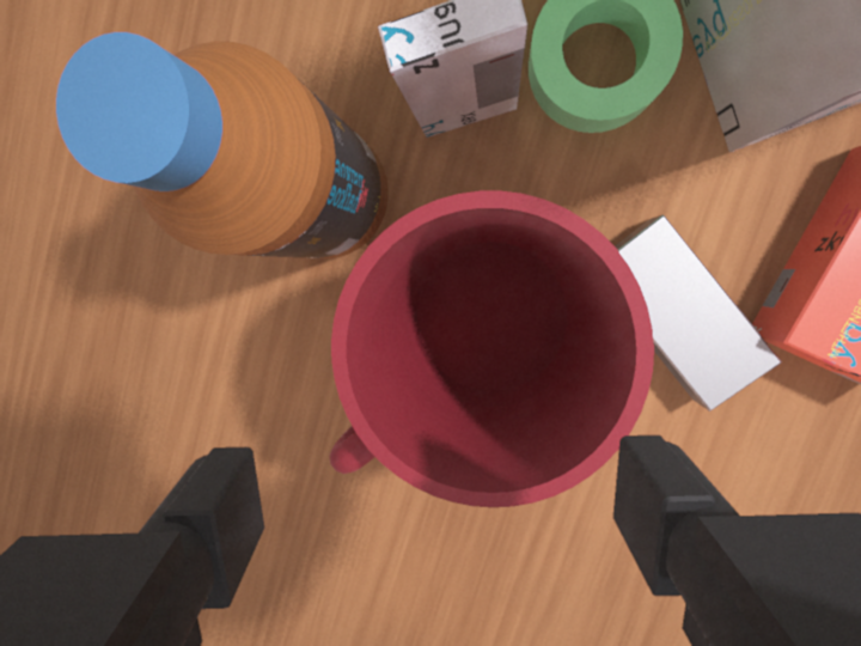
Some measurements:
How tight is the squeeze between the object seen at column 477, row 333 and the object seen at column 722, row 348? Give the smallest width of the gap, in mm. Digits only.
8
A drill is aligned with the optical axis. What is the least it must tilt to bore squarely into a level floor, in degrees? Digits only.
10
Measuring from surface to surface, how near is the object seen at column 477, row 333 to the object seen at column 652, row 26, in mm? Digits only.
48
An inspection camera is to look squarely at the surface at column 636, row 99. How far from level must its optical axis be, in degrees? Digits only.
89
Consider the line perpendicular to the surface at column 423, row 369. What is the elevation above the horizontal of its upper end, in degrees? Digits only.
5
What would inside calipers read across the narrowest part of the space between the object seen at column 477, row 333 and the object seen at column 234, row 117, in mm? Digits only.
23
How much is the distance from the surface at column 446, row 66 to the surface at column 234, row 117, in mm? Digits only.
67
